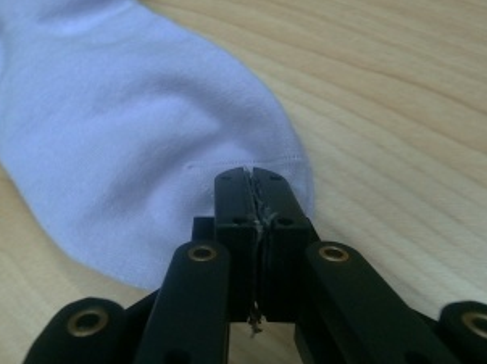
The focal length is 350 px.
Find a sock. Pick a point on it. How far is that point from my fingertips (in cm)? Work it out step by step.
Where the fingertips would meet: at (240, 203), depth: about 11.2 cm
Sock: at (118, 110), depth: about 11.7 cm
Forward = object depth - fingertip depth = 11.7 - 11.2 = 0.5 cm
Right of the fingertips: about -4.0 cm
Down from the fingertips: about -3.1 cm
Distance = sqrt(forward^2 + right^2 + down^2) = sqrt(0.5^2 + (-4.0)^2 + (-3.1)^2) = 5.1 cm
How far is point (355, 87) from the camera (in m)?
0.132
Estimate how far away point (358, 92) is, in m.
0.131
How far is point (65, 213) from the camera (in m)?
0.102
